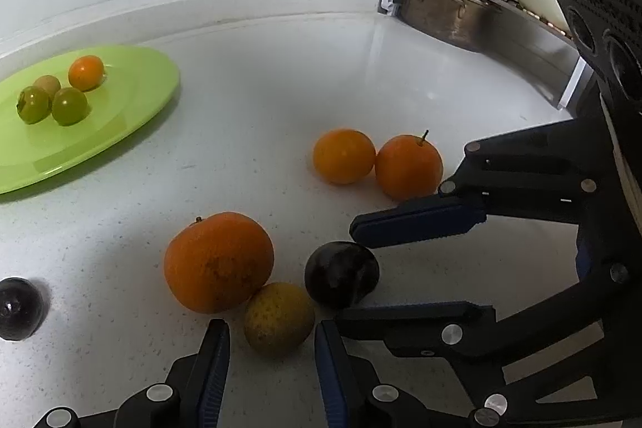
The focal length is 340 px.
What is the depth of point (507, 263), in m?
0.170
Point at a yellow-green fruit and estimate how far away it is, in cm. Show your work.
Location: (280, 315)
Opposite edges: (250, 346), (304, 292)
Apparent size = sqrt((304 - 250)^2 + (346 - 292)^2) = 76 px
Actual size ≈ 2.8 cm
Distance = focal length * actual size / apparent size = 340 * 2.8 / 76 = 12.5 cm
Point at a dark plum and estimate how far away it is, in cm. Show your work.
Location: (342, 272)
Opposite edges: (320, 247), (360, 299)
Apparent size = sqrt((360 - 320)^2 + (299 - 247)^2) = 66 px
Actual size ≈ 2.6 cm
Distance = focal length * actual size / apparent size = 340 * 2.6 / 66 = 13.4 cm
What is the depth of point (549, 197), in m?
0.097
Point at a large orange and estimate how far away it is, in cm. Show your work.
Location: (218, 260)
Opposite edges: (174, 295), (262, 228)
Apparent size = sqrt((262 - 174)^2 + (295 - 228)^2) = 111 px
Actual size ≈ 4.0 cm
Distance = focal length * actual size / apparent size = 340 * 4.0 / 111 = 12.3 cm
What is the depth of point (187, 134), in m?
0.215
